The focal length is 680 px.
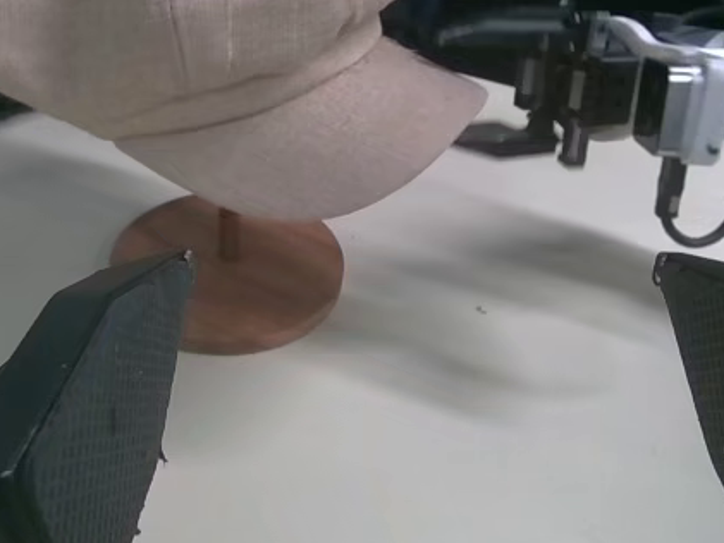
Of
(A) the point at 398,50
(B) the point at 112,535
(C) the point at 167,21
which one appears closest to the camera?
(B) the point at 112,535

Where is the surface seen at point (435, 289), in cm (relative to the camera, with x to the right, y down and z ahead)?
(4.5, 1.0, 41.4)

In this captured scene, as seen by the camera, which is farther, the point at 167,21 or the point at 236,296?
the point at 236,296

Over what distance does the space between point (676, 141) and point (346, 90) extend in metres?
0.144

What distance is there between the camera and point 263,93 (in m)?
0.250

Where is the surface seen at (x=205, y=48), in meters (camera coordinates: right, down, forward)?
(-0.051, -0.073, 0.216)

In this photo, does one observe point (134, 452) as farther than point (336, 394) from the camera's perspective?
No

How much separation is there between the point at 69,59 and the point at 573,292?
0.314 metres

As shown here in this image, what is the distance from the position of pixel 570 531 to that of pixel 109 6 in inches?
11.00

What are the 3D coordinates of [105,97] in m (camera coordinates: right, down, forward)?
(-0.090, -0.061, 0.233)

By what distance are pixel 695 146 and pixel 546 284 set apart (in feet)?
0.500

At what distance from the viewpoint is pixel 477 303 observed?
16.05 inches

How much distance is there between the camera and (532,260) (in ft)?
1.445

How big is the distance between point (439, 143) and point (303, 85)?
0.061m

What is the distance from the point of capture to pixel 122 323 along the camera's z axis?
0.252 ft

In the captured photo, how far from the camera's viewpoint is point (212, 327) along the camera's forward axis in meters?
0.362

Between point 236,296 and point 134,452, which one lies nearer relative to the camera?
point 134,452

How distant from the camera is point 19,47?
0.223m

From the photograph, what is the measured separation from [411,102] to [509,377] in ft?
0.538

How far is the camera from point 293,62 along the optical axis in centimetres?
24.3

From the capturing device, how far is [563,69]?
318 millimetres

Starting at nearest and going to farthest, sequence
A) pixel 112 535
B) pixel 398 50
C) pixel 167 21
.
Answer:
1. pixel 112 535
2. pixel 167 21
3. pixel 398 50

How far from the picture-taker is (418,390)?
356 millimetres
